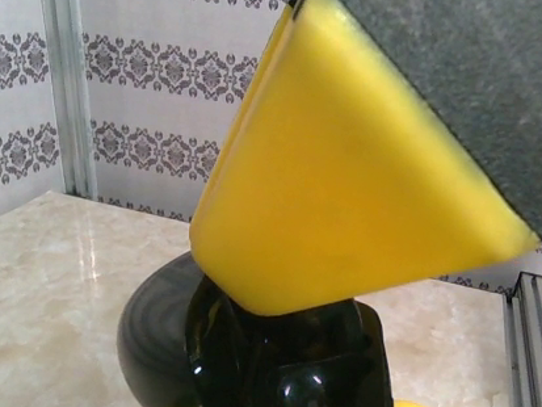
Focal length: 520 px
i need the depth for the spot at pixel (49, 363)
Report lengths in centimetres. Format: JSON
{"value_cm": 49.5}
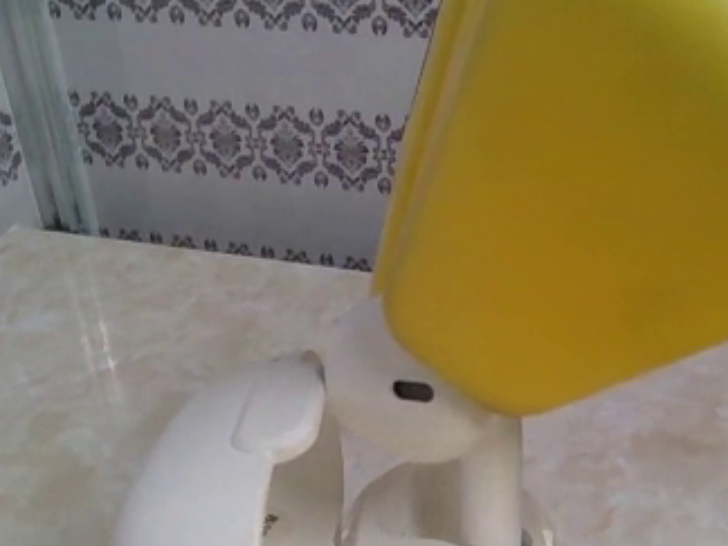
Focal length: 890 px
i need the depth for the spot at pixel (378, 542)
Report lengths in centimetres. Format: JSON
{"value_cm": 8.7}
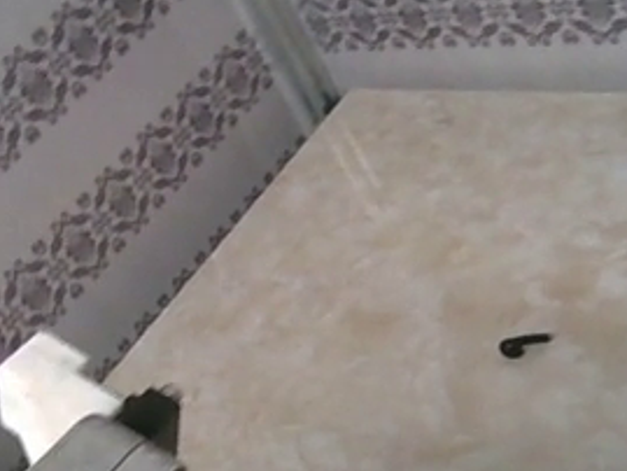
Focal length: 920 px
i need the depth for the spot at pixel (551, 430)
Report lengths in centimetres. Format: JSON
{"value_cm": 54.2}
